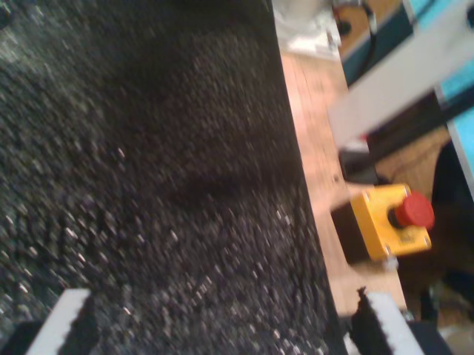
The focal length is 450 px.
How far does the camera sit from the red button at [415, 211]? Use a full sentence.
The depth of the red button at [415, 211] is 441 millimetres.

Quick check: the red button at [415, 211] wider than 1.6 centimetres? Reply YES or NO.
YES

